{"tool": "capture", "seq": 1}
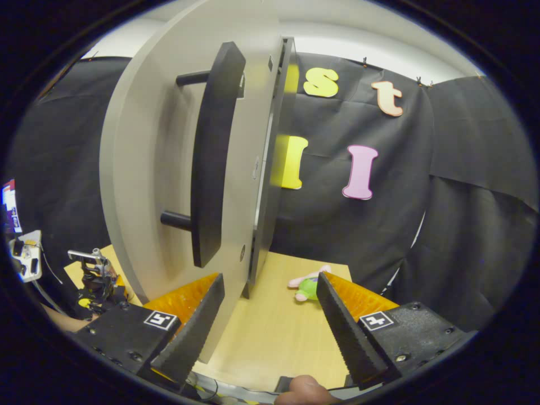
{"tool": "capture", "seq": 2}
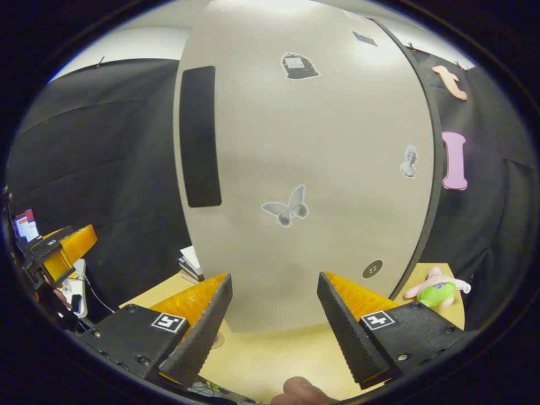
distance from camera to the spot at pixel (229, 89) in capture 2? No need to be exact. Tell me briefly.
Estimated at 13 cm.
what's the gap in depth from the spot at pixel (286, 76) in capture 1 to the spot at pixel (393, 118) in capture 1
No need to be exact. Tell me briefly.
Around 33 cm, I think.
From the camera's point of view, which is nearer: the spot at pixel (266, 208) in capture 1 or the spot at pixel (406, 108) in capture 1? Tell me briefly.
That's the spot at pixel (266, 208) in capture 1.
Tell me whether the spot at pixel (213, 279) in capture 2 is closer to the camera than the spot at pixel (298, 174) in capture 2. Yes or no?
yes
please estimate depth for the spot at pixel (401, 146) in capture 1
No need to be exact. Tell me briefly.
I'd say 68 cm.
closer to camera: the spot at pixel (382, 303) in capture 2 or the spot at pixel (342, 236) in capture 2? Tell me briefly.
The nearer one is the spot at pixel (382, 303) in capture 2.
